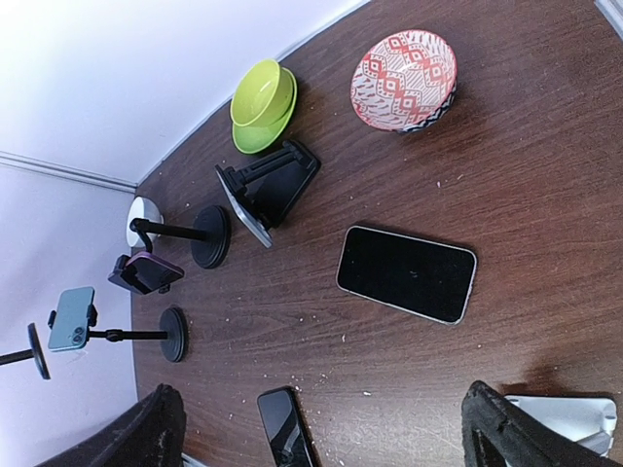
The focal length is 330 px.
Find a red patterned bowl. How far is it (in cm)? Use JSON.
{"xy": [403, 88], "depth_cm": 34.1}
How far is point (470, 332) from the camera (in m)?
0.27
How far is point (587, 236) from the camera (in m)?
0.21
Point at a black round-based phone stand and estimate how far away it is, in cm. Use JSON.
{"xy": [212, 221], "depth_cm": 54.6}
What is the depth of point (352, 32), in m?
0.42
